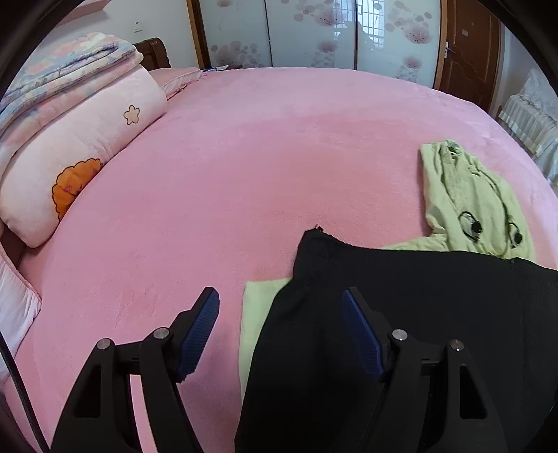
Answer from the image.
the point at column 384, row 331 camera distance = 7.3 cm
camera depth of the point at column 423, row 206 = 24.4 cm
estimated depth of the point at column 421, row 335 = 13.9 cm
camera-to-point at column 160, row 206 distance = 28.7 cm
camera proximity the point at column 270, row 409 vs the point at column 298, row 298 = The point at column 270, row 409
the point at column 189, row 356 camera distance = 6.9 cm
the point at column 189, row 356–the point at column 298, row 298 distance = 12.3 cm
